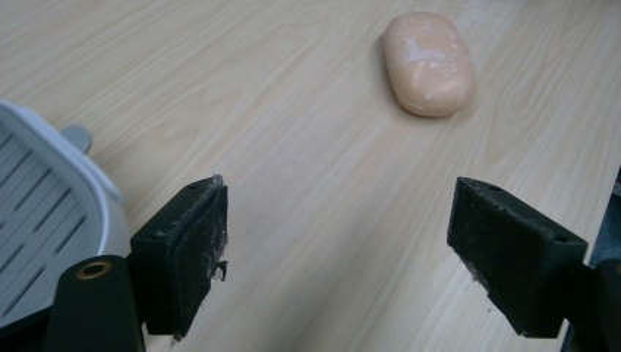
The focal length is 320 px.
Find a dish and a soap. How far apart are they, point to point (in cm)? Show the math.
Dish: at (46, 220), depth ≈ 13.9 cm
Soap: at (428, 62), depth ≈ 20.5 cm
Offset in the image plane ≈ 21.4 cm
Depth offset = 20.5 - 13.9 = 6.6 cm
Straight-line distance = √(offset in the image plane² + depth offset²) = √(21.4² + 6.6²) = 22.4 cm
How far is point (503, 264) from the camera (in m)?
0.08
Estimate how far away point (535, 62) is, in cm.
24.5
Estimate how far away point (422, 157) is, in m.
0.20
